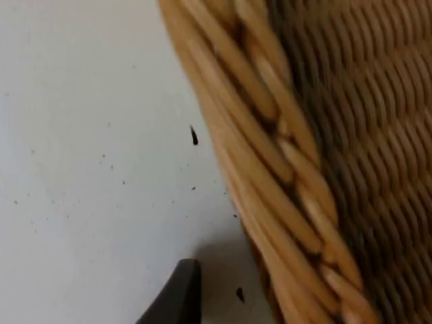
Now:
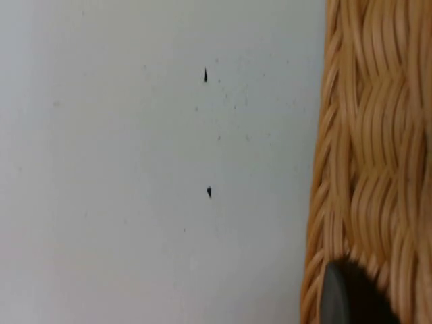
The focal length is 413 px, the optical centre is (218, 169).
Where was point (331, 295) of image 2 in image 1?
on the gripper
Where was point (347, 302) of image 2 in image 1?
on the gripper
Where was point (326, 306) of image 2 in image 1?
on the gripper
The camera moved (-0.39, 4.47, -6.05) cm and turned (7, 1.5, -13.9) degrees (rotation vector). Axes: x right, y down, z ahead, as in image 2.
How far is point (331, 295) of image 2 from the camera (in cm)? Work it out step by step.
Match in image 1: it moves with the camera, so can't triangulate
Depth ≈ 10.9 cm
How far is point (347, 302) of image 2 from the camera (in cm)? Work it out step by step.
Match in image 1: it moves with the camera, so can't triangulate
Depth ≈ 9.3 cm
